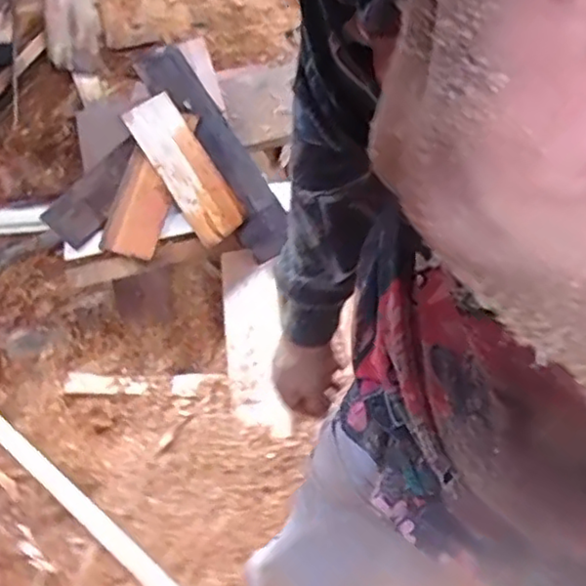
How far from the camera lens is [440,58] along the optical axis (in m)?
0.085

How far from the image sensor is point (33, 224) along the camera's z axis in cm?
154.2

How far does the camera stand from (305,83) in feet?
1.494

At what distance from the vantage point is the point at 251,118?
1.607 meters

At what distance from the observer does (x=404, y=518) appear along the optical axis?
19.99 inches

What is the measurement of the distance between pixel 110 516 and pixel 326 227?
0.952 meters

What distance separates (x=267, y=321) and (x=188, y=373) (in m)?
0.209

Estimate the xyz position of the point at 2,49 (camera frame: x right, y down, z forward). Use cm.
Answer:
(-71.5, -60.0, 162.1)

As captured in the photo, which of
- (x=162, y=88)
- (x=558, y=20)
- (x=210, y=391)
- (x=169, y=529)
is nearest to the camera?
(x=558, y=20)

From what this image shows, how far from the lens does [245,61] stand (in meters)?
1.766

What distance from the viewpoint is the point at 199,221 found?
150.7cm

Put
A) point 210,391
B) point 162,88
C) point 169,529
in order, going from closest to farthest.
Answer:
point 169,529 → point 210,391 → point 162,88

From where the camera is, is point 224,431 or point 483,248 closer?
point 483,248

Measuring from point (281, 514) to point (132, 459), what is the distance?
33.0cm

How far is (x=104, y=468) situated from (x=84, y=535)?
141 mm

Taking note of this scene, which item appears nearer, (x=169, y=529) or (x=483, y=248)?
(x=483, y=248)

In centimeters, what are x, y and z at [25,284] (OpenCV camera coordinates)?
(-63.1, -2.0, 155.9)

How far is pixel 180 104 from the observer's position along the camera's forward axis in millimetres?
1607

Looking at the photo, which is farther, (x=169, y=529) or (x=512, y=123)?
(x=169, y=529)

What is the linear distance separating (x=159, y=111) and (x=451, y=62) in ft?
5.224

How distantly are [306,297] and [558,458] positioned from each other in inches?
12.17

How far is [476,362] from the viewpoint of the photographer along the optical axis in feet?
1.153

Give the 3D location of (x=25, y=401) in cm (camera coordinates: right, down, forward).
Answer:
(-57.7, 23.5, 142.3)
